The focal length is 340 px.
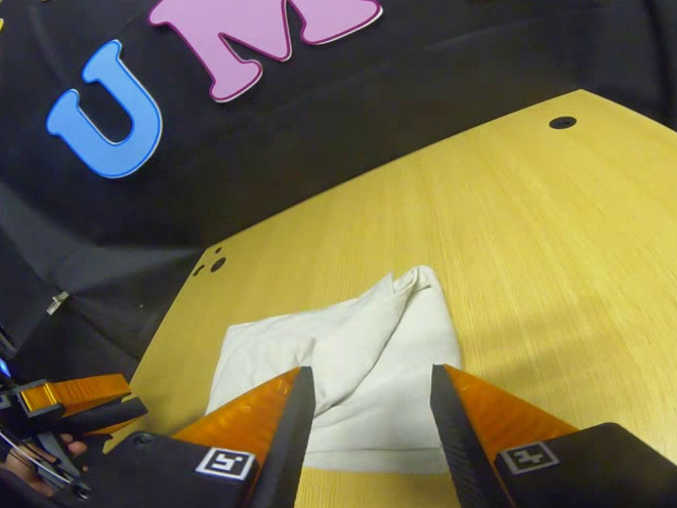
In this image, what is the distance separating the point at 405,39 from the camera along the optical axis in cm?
48.6

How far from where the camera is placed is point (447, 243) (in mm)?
434

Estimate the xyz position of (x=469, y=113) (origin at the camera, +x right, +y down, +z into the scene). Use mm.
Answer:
(284, -348, 614)

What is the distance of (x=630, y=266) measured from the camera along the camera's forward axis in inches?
9.10

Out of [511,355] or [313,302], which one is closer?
[511,355]

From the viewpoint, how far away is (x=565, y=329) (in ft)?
0.796

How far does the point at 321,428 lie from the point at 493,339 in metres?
0.192

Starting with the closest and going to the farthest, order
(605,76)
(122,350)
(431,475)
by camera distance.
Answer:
(431,475) < (605,76) < (122,350)

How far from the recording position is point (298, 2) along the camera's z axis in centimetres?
42.2

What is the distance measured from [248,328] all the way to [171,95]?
55.2 cm

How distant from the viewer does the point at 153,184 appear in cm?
73.0

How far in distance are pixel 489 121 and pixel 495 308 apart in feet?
1.781

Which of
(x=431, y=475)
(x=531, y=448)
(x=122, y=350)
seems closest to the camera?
(x=531, y=448)

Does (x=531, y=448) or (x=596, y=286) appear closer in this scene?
(x=531, y=448)

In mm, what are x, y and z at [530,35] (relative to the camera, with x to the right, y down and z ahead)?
(383, -504, 439)

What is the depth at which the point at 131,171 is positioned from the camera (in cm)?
67.1

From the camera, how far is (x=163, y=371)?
1.971ft

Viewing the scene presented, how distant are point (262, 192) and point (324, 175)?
161mm

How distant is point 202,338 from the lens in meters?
0.617

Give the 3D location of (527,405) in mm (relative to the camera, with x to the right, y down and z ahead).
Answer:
(68, 66, 96)

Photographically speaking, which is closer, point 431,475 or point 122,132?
point 431,475

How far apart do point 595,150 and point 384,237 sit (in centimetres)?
38.9

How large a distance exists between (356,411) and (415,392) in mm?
57
